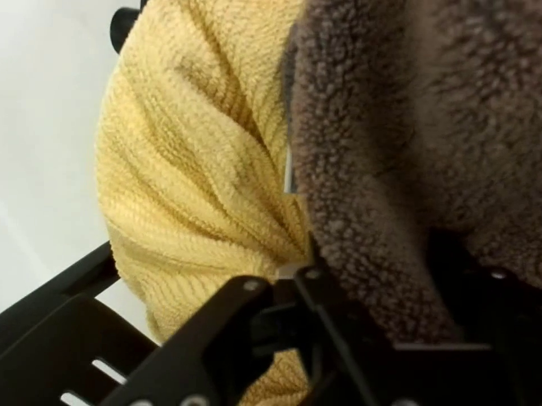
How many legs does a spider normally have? Eight legs.
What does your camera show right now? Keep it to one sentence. It shows a close-up of a ribbed yellow cloth and a fuzzy brown cloth, with black gripper parts in front of them.
The spot at pixel [17, 213] and the spot at pixel [490, 50]: distance? Measure in centimeters. Tell me briefly. Around 118.1 centimetres, point to point.
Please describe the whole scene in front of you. A yellow cloth with a ribbed texture lies in folds beside a fluffy brown cloth on the right. Black mechanical parts, which look like my gripper, cross the bottom of the view. A plain, pale surface is visible on the left.
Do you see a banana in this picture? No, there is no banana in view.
When you look at this photo, can you tell me which of the two, the yellow cloth at pixel [198, 158] or the spot at pixel [490, 50], is positioned farther away from the camera that took it? Tell me briefly. The yellow cloth at pixel [198, 158], by depth.
